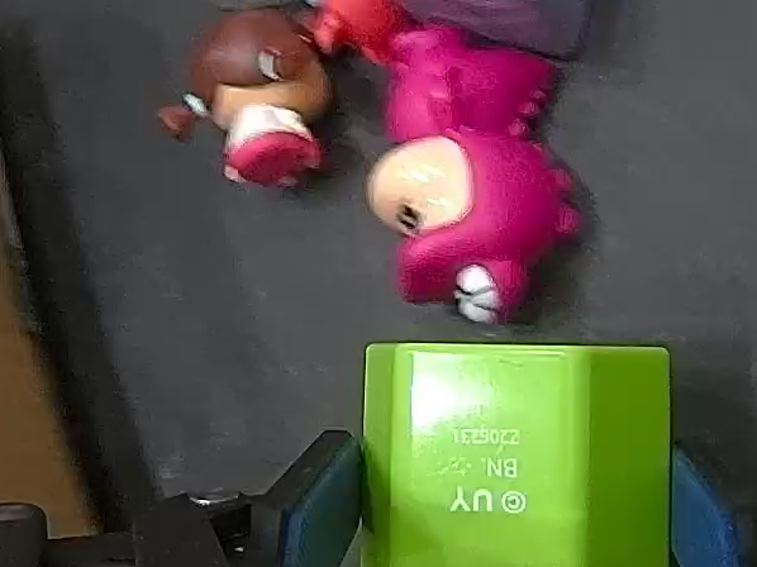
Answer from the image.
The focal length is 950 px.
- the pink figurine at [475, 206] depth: 17 centimetres
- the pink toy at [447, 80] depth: 19 centimetres
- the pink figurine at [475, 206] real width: 4 centimetres
